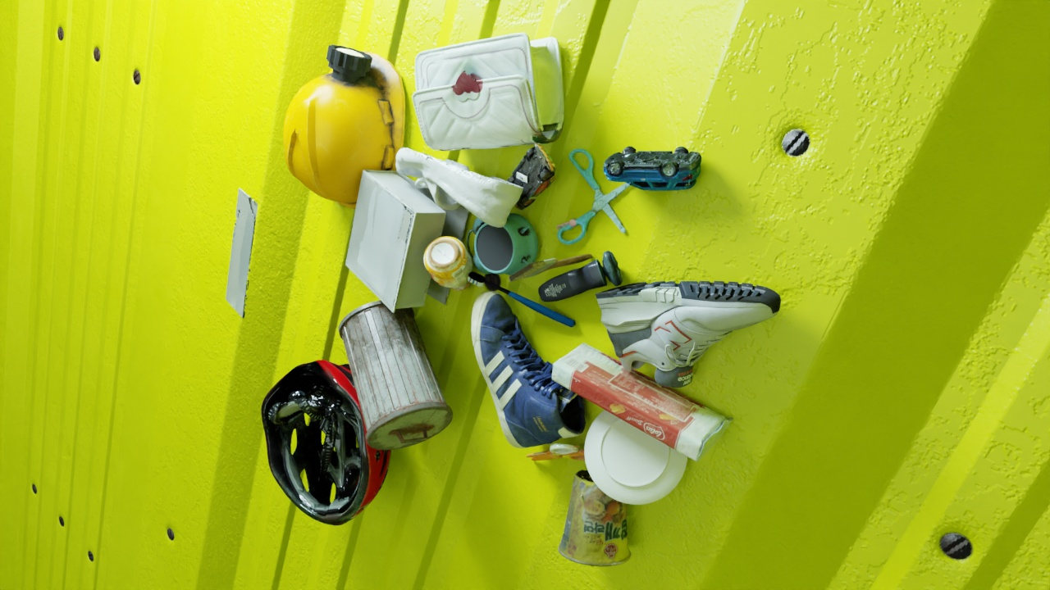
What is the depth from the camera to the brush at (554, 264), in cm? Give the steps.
Edges: (509, 278), (591, 254)
Physical span across the view ~ 11.0 cm
Span in the image = sqrt((591 - 509)**2 + (278 - 254)**2) = 85 px
Focal length ~ 750 px
Depth = focal length * physical span / span in the image = 750 * 11.0 / 85 = 97.1 cm
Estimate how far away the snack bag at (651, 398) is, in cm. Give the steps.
Edges: (561, 357), (710, 439)
Physical span across the view ~ 21.9 cm
Span in the image = sqrt((710 - 561)**2 + (439 - 357)**2) = 170 px
Depth = focal length * physical span / span in the image = 750 * 21.9 / 170 = 96.6 cm
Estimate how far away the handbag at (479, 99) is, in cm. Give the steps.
Edges: (412, 95), (564, 95)
Physical span across the view ~ 20.5 cm
Span in the image = 564 - 412 = 152 px
Depth = focal length * physical span / span in the image = 750 * 20.5 / 152 = 101.2 cm
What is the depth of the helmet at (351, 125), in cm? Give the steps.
Edges: (345, 47), (345, 205)
Physical span across the view ~ 24.9 cm
Span in the image = 205 - 47 = 158 px
Depth = focal length * physical span / span in the image = 750 * 24.9 / 158 = 118.2 cm
